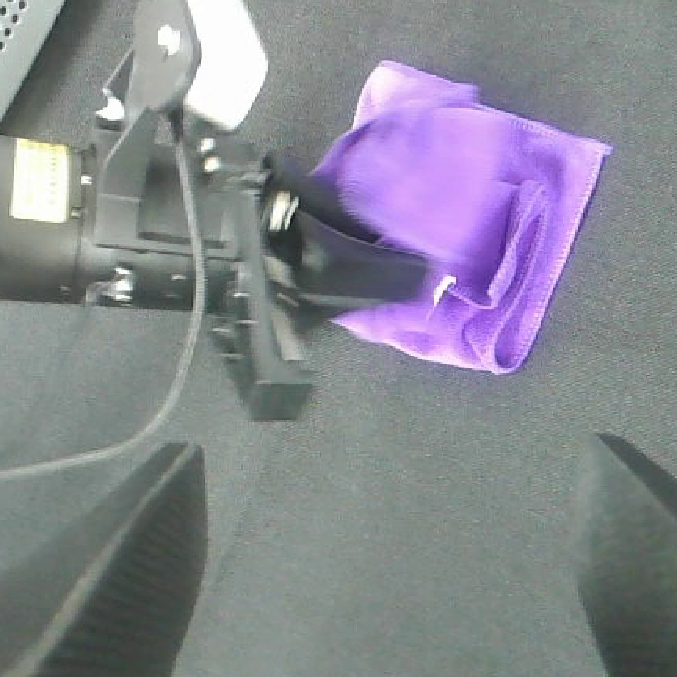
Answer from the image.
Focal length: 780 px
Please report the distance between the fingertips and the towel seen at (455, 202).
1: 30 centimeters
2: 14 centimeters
1: 30 centimeters
